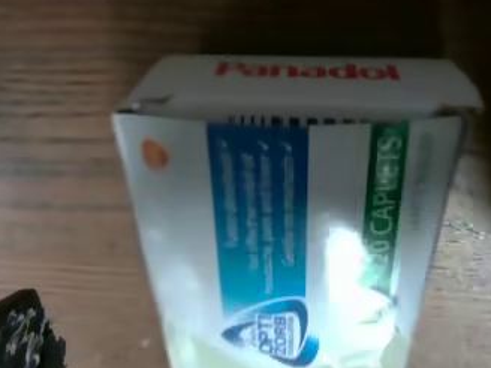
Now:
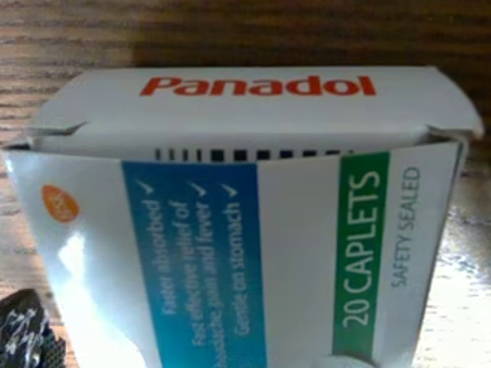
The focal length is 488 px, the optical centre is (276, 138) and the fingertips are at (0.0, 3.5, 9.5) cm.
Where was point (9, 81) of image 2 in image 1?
[98, 63]
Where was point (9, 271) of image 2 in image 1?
[82, 225]
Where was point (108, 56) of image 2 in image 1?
[180, 44]
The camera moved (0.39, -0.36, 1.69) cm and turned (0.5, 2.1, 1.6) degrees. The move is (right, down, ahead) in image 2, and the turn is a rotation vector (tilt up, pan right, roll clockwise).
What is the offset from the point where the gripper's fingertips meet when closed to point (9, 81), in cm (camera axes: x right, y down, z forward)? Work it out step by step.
Match in image 1: (98, 63)
Lens distortion: small
With the camera's turn undone = (98, 63) rotated by (-0.5, -2.1, -1.6) degrees = (76, 72)
Disparity in x = 76 − 9 = 67 px
Pixels from centre = 76 − 276 = -200 px
Depth = (focal length × move right − pixels from centre × move ahead) / disparity = (488 × 0.39 − (-200) × 1.69) / 67 = (190.32 − (-338)) / 67 = 528.32 / 67 = 7.9 cm
Right of the camera = (x − centre x) × depth / focal length = (9 − 276) × 7.9 / 488 = -4.3 cm
Down from the camera = (y − centre y) × depth / focal length = (81 − 138) × 7.9 / 488 = -0.9 cm
Offset = (right, down, depth) − fingertips = (-4.3, -0.9, 7.9) − (0.0, 3.5, 9.5) = (-4.3, -4.4, -1.6) cm
Would closing now pinch that exact spot? no
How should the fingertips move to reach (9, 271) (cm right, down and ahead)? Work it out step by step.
Match in image 1: (82, 225)
Lens distortion: small
With the camera's turn undone = (82, 225) rotated by (-0.5, -2.1, -1.6) degrees = (63, 237)
Disparity in x = 63 − 9 = 54 px
Pixels from centre = 63 − 276 = -213 px
Depth = (focal length × move right − pixels from centre × move ahead) / disparity = (488 × 0.39 − (-213) × 1.69) / 54 = (190.32 − (-359.97)) / 54 = 550.29 / 54 = 10.2 cm
Right of the camera = (x − centre x) × depth / focal length = (9 − 276) × 10.2 / 488 = -5.6 cm
Down from the camera = (y − centre y) × depth / focal length = (271 − 138) × 10.2 / 488 = 2.8 cm
Offset = (right, down, depth) − fingertips = (-5.6, 2.8, 10.2) − (0.0, 3.5, 9.5) = (-5.6, -0.7, 0.7) cm
Would closing now pinch that exact spot? no
